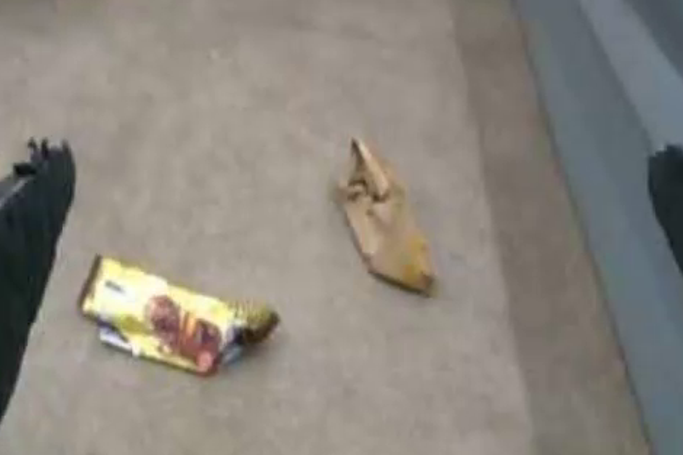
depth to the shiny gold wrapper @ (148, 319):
71.7 centimeters.
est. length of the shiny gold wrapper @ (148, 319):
17.9 centimeters.
